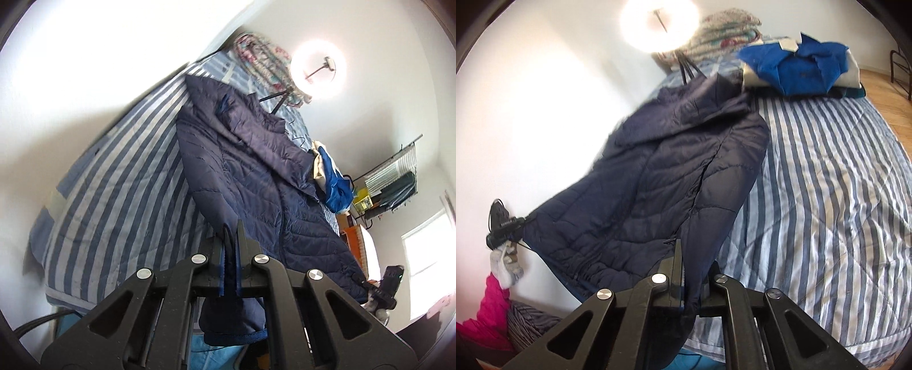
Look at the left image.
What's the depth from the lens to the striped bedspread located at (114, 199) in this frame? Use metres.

0.202

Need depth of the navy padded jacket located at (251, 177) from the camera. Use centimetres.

39.4

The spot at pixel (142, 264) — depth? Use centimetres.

18.7

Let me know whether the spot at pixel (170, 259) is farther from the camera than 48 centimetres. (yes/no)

no

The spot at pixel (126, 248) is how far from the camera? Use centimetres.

18.3

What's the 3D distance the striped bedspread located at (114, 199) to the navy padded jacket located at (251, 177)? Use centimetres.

28.3

